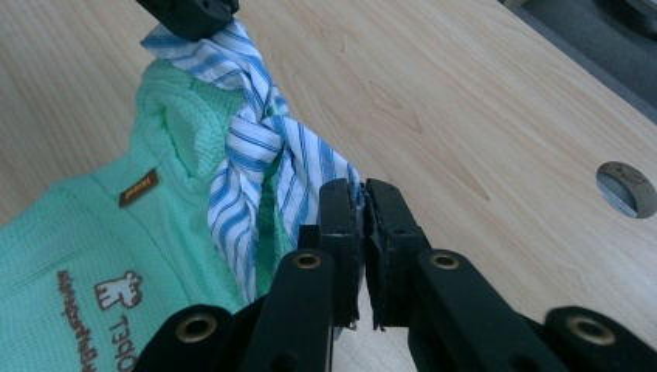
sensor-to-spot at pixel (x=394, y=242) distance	2.9 inches
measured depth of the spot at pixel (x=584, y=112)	11.5 inches
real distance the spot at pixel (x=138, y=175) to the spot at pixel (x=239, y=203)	6.1 inches
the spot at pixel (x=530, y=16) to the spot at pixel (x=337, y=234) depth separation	45.0 inches
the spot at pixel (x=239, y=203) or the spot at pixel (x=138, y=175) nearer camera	the spot at pixel (x=239, y=203)
